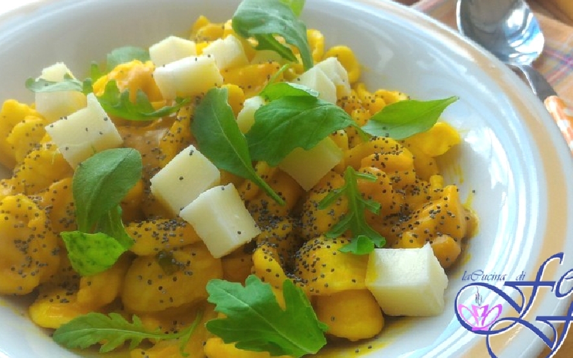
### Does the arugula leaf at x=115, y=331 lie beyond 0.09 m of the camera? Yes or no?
yes

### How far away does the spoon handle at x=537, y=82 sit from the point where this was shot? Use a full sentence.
From the look of it, the spoon handle at x=537, y=82 is 0.298 m from the camera.

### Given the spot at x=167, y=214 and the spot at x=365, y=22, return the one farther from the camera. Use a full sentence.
Comparing the spot at x=167, y=214 with the spot at x=365, y=22, the object at greater depth is the spot at x=365, y=22.

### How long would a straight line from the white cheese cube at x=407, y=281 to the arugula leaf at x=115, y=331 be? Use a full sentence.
The actual distance between the white cheese cube at x=407, y=281 and the arugula leaf at x=115, y=331 is close to 0.072 m.

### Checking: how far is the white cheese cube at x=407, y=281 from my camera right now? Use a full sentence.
The white cheese cube at x=407, y=281 appears at a camera distance of 0.207 m.

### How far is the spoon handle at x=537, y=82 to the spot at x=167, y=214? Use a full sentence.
The spot at x=167, y=214 lies at a distance from the spoon handle at x=537, y=82 of about 0.144 m.

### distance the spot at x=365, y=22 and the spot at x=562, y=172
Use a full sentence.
In the real scene, the spot at x=365, y=22 and the spot at x=562, y=172 are separated by 0.103 m, point to point.

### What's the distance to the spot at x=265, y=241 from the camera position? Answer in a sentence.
The distance from the camera to the spot at x=265, y=241 comes out to 0.225 m.

